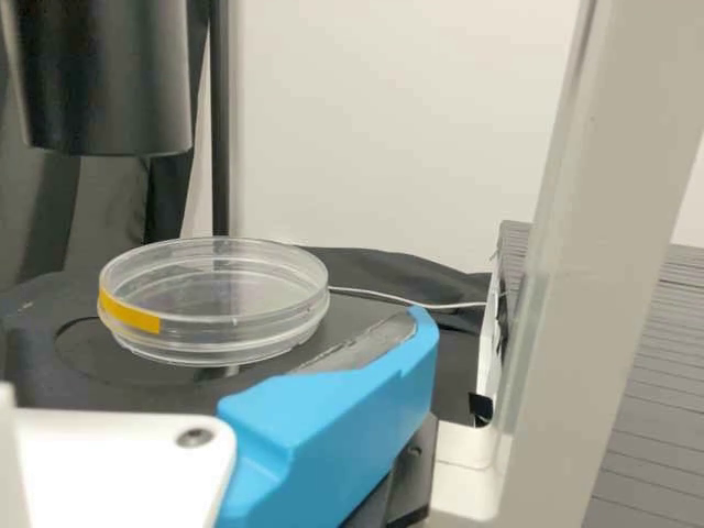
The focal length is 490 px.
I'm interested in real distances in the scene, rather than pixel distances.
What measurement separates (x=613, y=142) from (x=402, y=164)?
0.658 metres

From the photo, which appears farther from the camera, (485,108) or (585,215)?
(485,108)

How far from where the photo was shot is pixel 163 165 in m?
0.801

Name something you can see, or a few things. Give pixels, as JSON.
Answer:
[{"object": "dark cylinder", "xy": [101, 78]}]

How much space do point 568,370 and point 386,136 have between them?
65.2 centimetres

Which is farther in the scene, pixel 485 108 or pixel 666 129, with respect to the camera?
pixel 485 108

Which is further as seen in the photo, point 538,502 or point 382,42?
point 382,42

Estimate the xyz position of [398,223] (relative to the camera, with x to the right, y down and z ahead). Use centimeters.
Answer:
(7.4, -6.2, 78.2)

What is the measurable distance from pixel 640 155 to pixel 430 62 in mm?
634

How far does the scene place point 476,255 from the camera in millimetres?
766

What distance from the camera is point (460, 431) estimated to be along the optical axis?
0.178 metres

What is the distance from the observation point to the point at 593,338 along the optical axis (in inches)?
4.55

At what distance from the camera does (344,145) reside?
758mm

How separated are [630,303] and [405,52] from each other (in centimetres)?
64.4

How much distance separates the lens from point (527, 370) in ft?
0.411

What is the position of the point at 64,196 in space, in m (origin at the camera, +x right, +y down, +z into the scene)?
(-0.429, -0.100, 0.744)

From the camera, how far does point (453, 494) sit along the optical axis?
0.500 feet

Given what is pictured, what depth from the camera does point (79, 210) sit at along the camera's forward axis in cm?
76.6
